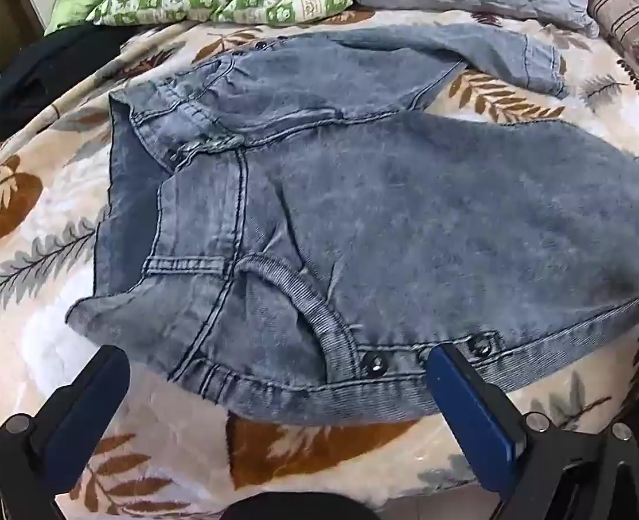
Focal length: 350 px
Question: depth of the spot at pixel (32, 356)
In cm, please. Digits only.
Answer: 19.9

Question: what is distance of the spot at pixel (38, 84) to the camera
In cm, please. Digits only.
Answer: 36.7

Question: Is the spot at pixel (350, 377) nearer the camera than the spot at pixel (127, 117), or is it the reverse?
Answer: spot at pixel (350, 377)

